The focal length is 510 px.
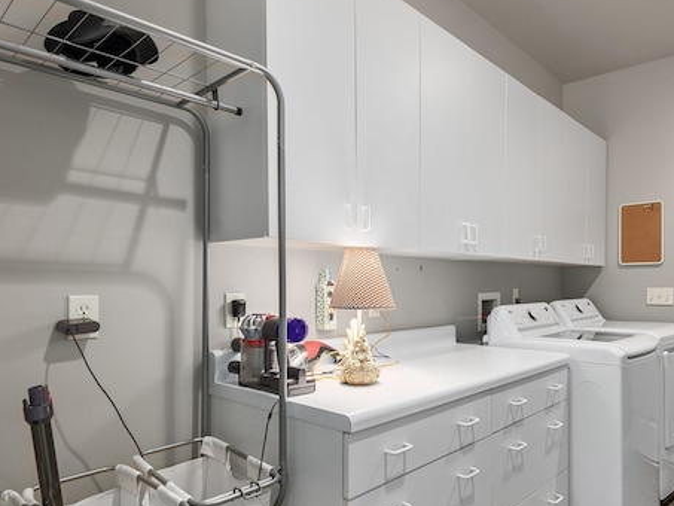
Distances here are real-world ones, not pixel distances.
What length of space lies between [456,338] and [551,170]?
109 centimetres

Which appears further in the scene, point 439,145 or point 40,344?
point 439,145

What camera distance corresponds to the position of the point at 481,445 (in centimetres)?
157

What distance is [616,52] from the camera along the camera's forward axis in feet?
10.5

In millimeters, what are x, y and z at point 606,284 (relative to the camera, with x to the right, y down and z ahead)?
(1913, 226, 3422)

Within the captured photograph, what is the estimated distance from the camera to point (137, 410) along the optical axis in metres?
1.50

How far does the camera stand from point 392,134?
1.80 metres

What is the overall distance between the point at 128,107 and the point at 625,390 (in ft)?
6.76

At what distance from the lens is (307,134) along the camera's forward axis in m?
1.54

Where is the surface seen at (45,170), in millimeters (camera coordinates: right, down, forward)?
(-727, -203, 1391)

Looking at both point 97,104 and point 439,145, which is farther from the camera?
point 439,145

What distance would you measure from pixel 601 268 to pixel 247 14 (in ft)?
9.79

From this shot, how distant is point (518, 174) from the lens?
8.05ft

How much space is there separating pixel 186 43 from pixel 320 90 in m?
0.49

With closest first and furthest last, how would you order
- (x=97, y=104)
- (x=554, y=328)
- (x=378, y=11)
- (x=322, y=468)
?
(x=322, y=468) → (x=97, y=104) → (x=378, y=11) → (x=554, y=328)

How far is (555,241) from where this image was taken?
2794mm

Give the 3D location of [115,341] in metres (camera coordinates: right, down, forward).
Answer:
(-0.61, 0.25, 1.47)

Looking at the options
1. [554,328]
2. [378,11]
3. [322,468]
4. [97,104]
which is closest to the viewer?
[322,468]

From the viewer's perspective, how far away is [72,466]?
1.38m

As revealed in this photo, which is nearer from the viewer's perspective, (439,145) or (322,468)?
(322,468)

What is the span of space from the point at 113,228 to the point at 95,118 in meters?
0.30

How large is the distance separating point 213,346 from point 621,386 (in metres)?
1.59

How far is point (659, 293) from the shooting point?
10.4 feet
